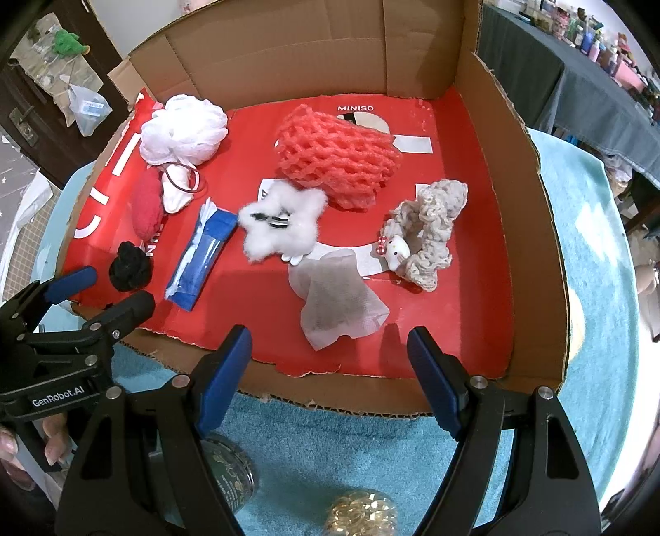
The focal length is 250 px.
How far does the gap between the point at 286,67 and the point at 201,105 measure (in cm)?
9.3

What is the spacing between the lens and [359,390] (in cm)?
10.8

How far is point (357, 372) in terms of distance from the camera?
0.132 meters

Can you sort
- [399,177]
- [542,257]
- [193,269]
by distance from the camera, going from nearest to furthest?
[542,257] < [193,269] < [399,177]

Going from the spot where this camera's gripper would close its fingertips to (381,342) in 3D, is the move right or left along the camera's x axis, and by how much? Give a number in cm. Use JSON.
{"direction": "right", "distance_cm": 3.0}

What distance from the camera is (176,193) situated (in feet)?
0.605

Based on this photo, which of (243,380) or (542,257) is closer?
(542,257)

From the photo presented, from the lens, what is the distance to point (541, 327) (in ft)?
0.255

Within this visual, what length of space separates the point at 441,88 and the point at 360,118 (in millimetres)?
96

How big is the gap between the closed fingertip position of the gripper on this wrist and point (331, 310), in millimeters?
12

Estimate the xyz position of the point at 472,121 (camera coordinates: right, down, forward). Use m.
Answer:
(0.115, -0.113, 0.156)

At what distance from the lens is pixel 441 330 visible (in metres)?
0.135

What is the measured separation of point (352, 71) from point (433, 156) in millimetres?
117

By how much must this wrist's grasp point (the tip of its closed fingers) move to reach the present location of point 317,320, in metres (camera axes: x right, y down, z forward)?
(-0.007, -0.005, 0.008)

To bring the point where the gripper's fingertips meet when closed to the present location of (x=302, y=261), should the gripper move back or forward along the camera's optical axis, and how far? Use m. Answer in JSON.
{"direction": "forward", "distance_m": 0.025}

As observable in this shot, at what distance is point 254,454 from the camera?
4.94 inches

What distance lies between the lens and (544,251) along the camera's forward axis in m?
0.081

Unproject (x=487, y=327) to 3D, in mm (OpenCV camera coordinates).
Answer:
(92, 37, 123)

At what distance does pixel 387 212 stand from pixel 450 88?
15.7 centimetres

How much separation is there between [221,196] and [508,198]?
209mm

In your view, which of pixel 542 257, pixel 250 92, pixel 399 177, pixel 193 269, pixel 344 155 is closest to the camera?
pixel 542 257

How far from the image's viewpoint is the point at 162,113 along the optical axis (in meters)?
0.157

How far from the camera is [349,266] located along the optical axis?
0.454 ft

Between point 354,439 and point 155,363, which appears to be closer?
point 354,439

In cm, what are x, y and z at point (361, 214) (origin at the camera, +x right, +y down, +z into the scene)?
(2.3, -3.3, 17.1)

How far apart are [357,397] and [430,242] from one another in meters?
0.083

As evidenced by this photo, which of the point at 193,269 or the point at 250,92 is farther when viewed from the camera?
the point at 250,92
